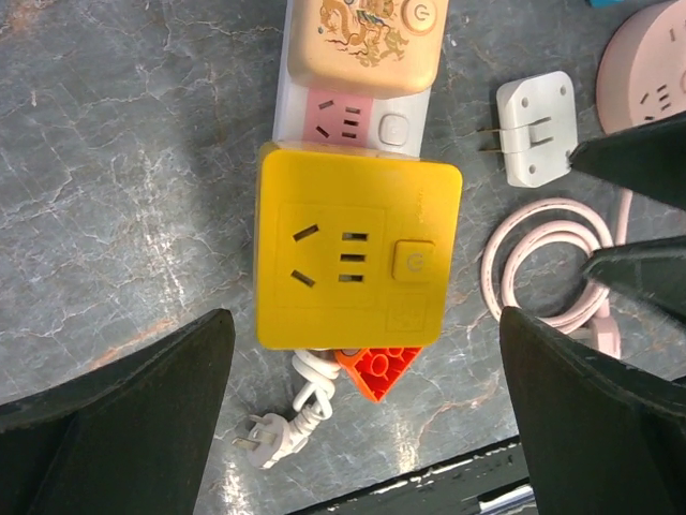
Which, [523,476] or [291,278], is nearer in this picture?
[291,278]

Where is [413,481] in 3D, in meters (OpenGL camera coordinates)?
(0.055, -0.174, -0.357)

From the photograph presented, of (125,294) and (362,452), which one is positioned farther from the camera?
(362,452)

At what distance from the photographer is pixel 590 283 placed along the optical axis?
1.104ft

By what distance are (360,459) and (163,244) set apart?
207mm

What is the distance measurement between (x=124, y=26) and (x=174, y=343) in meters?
0.19

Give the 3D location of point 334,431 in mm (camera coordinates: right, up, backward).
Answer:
(-5, -123, -327)

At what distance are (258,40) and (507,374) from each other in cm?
21.0

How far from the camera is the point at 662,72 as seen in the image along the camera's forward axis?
0.28m

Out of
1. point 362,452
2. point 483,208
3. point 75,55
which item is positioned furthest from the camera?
point 362,452

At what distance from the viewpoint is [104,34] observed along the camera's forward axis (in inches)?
9.14

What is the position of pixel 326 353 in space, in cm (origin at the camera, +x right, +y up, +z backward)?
(-1.0, -5.8, -28.1)

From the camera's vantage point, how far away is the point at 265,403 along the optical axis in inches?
12.12

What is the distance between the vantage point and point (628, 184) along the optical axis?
0.22 m

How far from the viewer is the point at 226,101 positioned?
0.25 m

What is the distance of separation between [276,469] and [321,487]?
0.04 metres

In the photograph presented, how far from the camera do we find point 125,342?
275 mm

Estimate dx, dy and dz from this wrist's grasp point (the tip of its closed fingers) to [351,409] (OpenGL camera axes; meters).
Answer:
(-0.001, -0.088, -0.176)

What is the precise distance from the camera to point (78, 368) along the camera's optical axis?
0.27m

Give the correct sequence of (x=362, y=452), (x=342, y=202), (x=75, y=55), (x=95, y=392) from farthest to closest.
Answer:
(x=362, y=452) > (x=75, y=55) > (x=342, y=202) > (x=95, y=392)

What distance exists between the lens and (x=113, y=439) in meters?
0.08

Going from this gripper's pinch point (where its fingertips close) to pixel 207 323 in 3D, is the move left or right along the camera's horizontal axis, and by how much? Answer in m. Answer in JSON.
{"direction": "left", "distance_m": 0.044}

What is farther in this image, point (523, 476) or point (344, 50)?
point (523, 476)

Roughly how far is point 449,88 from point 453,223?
0.17 meters

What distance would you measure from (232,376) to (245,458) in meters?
0.06

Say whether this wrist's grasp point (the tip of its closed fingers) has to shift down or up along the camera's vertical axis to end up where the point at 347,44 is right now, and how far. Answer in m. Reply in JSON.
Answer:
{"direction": "up", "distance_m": 0.099}

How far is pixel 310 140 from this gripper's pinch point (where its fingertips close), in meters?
0.12
